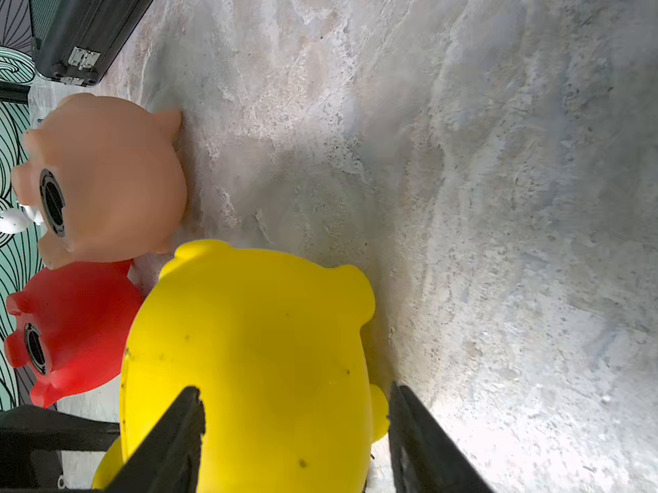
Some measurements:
1. I need to center on the red piggy bank at (76,330). Shift left or right?
a) left
b) right
a) left
2. How far must I push the gripper forward so the fingertips line up with the red piggy bank at (76,330)?
a) 10.3cm
b) 15.3cm
b) 15.3cm
